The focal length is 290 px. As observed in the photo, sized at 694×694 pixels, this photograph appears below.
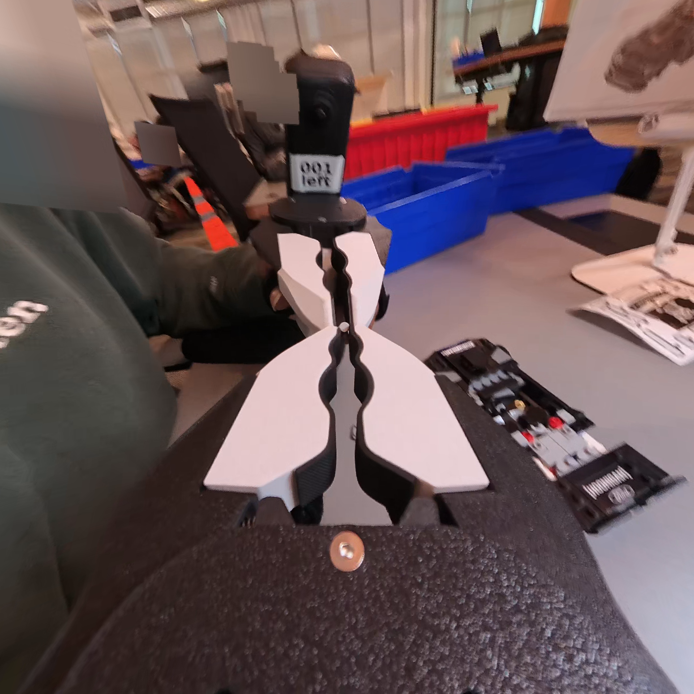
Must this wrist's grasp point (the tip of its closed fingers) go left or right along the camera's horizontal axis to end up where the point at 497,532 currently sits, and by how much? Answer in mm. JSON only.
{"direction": "right", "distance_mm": 29}

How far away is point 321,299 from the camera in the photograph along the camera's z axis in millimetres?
153

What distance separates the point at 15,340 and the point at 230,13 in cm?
679.0

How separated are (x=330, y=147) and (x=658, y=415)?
0.309 metres

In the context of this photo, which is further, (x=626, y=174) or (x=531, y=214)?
(x=626, y=174)

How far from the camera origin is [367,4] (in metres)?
4.573

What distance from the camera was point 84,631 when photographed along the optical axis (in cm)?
4.4

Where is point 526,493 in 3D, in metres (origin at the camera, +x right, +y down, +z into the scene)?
(0.038, 0.031, 0.062)

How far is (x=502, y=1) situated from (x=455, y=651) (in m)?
7.214

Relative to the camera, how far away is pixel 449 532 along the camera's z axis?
52mm

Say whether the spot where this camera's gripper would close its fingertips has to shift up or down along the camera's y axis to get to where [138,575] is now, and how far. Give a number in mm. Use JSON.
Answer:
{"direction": "down", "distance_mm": 47}

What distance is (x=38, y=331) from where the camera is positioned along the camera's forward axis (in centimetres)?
19.2

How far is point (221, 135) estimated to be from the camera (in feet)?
3.550

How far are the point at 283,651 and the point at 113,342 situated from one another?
0.284 meters

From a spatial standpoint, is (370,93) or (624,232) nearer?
(624,232)

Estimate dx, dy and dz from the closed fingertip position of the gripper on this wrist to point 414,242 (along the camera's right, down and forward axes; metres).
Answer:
(0.102, -0.150, 0.297)

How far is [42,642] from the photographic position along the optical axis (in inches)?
5.92

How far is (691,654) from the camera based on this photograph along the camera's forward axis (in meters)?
0.129

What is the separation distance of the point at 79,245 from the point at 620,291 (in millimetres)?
551

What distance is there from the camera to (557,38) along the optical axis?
230.9cm

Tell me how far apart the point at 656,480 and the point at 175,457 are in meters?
0.232

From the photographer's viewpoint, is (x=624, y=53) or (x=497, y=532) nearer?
(x=497, y=532)

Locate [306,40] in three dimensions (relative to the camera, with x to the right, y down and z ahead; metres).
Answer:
(-0.652, -4.961, 4.710)

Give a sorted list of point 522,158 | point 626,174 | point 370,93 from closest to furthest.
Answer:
point 522,158 < point 370,93 < point 626,174

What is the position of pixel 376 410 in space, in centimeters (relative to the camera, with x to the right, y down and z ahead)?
(0.8, 1.8, 8.2)

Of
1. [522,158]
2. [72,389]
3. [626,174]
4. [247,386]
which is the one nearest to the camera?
[247,386]

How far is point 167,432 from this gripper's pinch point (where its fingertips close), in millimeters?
228
